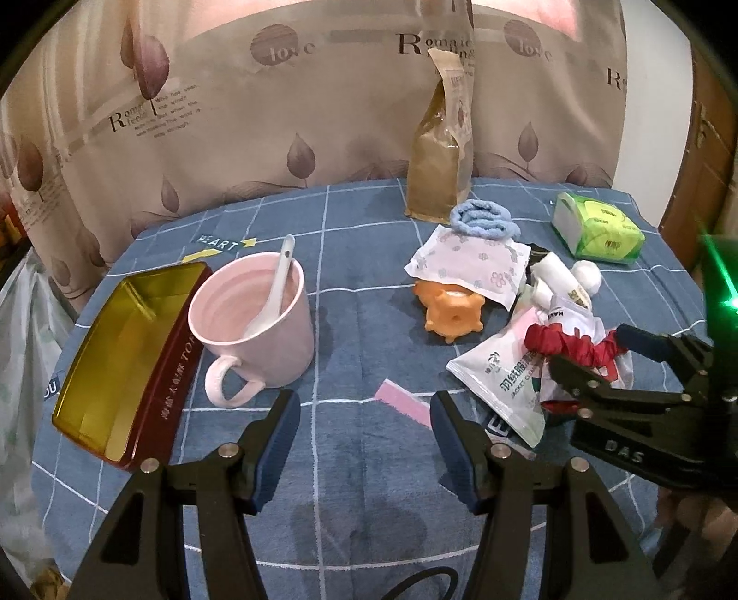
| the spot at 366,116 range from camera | 39.0 cm. |
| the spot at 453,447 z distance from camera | 8.3 cm. |
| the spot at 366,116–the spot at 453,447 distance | 49.1 cm. |
